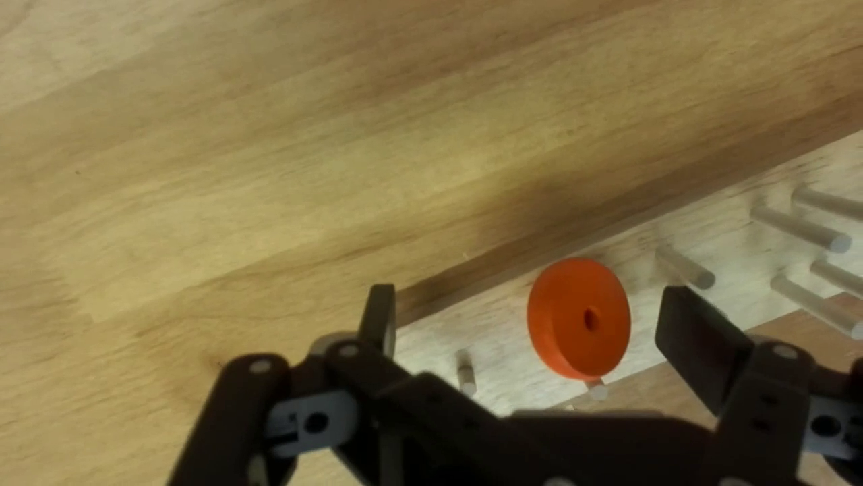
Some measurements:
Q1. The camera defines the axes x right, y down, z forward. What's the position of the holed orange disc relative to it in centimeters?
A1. (4.3, 2.4, 14.7)

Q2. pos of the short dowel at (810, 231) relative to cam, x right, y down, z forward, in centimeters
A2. (10.8, -0.4, 14.2)

